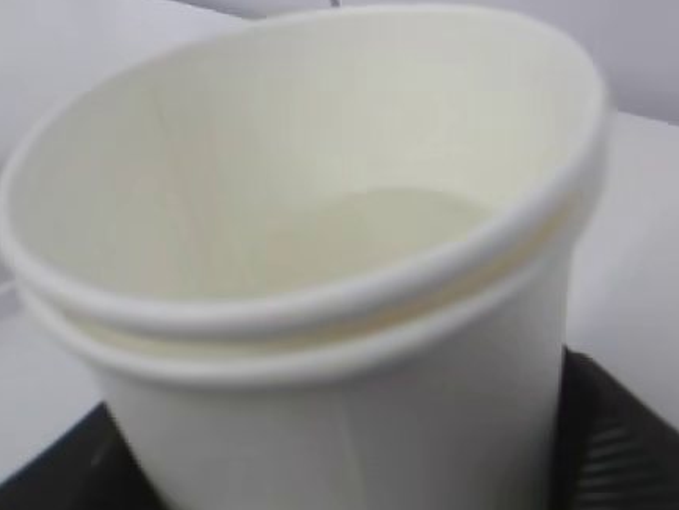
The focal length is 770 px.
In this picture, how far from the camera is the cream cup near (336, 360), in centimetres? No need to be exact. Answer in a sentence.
The cream cup near (336, 360) has a depth from the camera of 7 cm.
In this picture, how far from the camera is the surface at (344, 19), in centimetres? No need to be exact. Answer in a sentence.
The surface at (344, 19) has a depth from the camera of 12 cm.
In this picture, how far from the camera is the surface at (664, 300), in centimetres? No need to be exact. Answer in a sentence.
The surface at (664, 300) has a depth from the camera of 24 cm.
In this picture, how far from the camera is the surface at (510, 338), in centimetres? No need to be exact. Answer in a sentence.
The surface at (510, 338) has a depth from the camera of 8 cm.
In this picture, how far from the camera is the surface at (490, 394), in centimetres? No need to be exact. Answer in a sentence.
The surface at (490, 394) has a depth from the camera of 8 cm.
